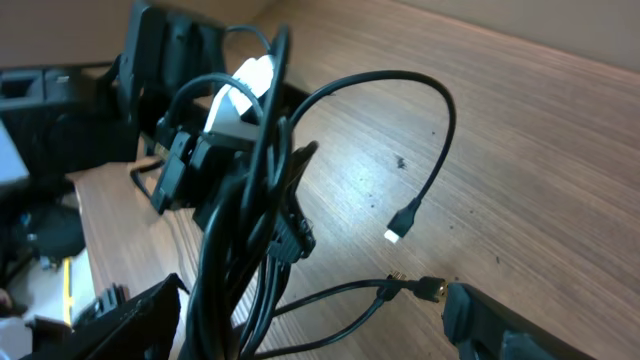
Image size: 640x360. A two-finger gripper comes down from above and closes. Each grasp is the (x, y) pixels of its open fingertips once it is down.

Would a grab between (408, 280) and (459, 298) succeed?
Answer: Yes

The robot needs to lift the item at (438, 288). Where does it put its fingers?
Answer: [[425, 316], [437, 271]]

